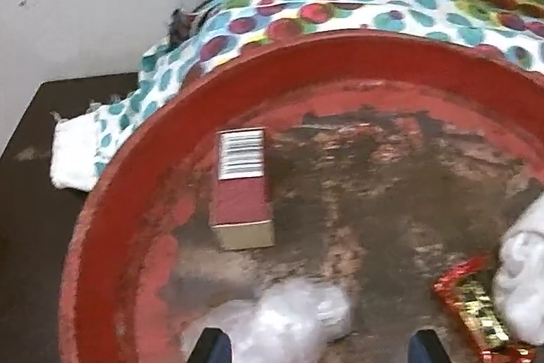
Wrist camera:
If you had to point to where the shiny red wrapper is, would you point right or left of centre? Right.
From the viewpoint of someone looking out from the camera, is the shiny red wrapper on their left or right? Right.
